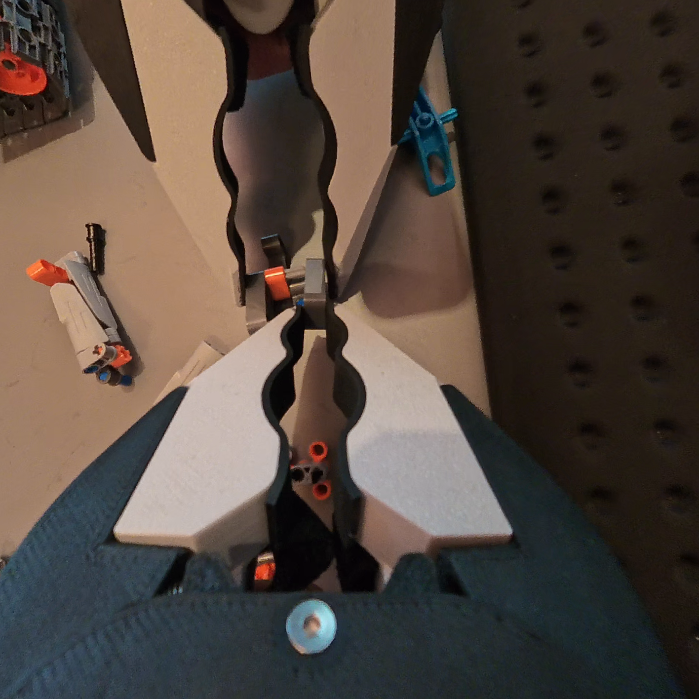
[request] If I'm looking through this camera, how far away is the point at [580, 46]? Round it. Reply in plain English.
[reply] Seen from the camera, the point at [580, 46] lies at a depth of 16 cm.
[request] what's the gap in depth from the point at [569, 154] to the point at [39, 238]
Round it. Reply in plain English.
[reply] Seen from the camera, the point at [39, 238] lies further off than the point at [569, 154] by about 4 cm.
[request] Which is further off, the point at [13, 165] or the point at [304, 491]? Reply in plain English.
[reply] Comparing the point at [13, 165] with the point at [304, 491], the object at greater depth is the point at [13, 165].
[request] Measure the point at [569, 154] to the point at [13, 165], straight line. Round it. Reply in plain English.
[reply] The point at [569, 154] and the point at [13, 165] are 27 cm apart.
